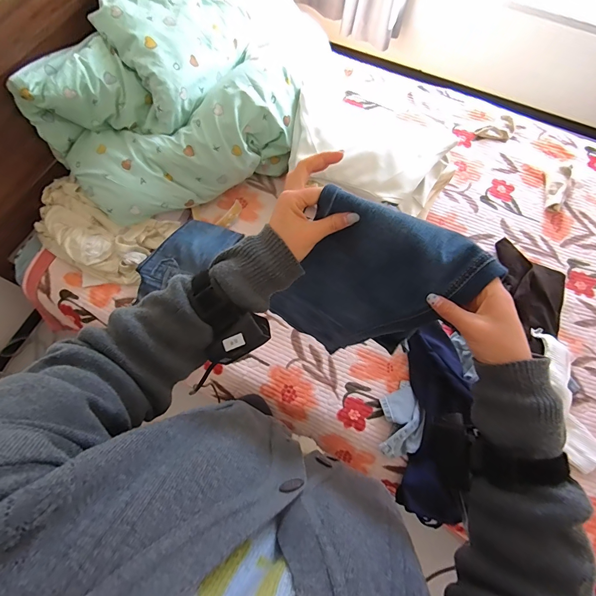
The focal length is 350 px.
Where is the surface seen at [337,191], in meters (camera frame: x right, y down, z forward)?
(0.040, -0.107, 0.349)

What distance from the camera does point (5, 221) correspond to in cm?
110.0

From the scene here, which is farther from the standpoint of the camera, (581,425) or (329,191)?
(581,425)

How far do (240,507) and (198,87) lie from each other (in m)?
1.253

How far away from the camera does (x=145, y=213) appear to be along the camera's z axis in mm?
1132

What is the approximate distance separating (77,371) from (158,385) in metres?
0.085

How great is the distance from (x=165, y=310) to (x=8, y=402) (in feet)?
0.473

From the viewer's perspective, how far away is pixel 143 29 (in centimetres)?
102.8

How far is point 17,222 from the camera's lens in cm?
113.4

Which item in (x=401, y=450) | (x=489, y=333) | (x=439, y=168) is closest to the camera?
(x=489, y=333)

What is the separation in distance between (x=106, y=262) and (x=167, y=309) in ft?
2.940

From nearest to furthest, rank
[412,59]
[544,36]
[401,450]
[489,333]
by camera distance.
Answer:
[489,333] < [401,450] < [544,36] < [412,59]

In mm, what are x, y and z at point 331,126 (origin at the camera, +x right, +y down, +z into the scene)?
(111, -563, 1141)

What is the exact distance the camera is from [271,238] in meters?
0.356

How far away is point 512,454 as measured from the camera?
1.012 ft

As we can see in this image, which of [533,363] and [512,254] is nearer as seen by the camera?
[533,363]

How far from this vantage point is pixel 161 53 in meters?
1.033

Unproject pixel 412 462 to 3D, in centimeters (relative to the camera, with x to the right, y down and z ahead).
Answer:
(31.3, 44.9, 94.8)

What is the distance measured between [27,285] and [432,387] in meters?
1.313

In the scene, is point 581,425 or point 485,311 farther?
point 581,425

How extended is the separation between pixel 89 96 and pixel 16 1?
0.285m

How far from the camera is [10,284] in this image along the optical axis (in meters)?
1.174

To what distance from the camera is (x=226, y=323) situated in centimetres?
37.6
